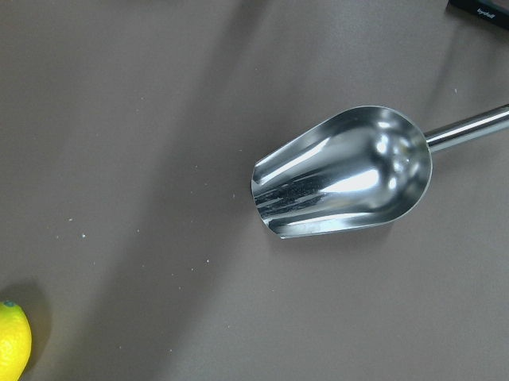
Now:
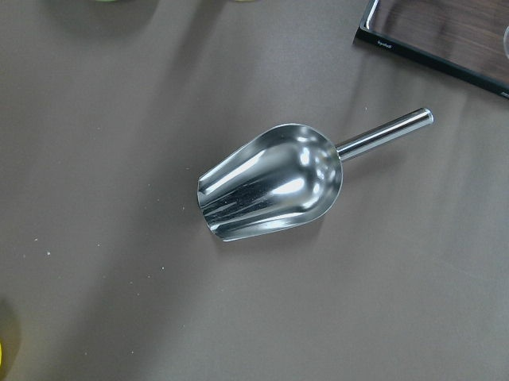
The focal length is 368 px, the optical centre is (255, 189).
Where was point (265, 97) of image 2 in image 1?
[335, 71]
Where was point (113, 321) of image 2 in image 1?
[151, 315]
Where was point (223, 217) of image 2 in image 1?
[278, 208]
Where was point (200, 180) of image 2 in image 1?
[256, 166]
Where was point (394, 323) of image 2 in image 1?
[469, 344]
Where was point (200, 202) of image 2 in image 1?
[254, 191]
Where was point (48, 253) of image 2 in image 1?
[84, 236]
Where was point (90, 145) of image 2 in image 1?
[132, 117]
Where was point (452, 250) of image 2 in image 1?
out of view
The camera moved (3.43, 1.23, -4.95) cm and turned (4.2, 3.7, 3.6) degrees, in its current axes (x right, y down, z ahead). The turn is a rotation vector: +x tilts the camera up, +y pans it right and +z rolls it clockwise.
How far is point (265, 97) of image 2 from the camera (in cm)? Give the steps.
In image 1: (335, 71)
Lens distortion: small
Corrected for the turn = (335, 71) rotated by (-4.2, -3.7, -3.6) degrees = (303, 97)
Shift in x = 303 − 265 = 38 px
Pixels from centre = 303 − 255 = 48 px
Depth = (focal length × move right − pixels from centre × move ahead) ÷ shift = (368 × 3.43 − 48 × (-4.95)) ÷ 38 = (1262.24 − (-237.6)) ÷ 38 = 1499.84 ÷ 38 = 39.5 cm
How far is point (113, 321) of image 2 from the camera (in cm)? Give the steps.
In image 1: (151, 315)
Lens distortion: small
Corrected for the turn = (151, 315) rotated by (-4.2, -3.7, -3.6) degrees = (131, 356)
Shift in y = 356 − 321 = 35 px
Pixels from centre = 356 − 189 = 167 px
Depth = (focal length × move down − pixels from centre × move ahead) ÷ shift = (368 × 1.23 − 167 × (-4.95)) ÷ 35 = (452.64 − (-826.65)) ÷ 35 = 1279.29 ÷ 35 = 36.6 cm
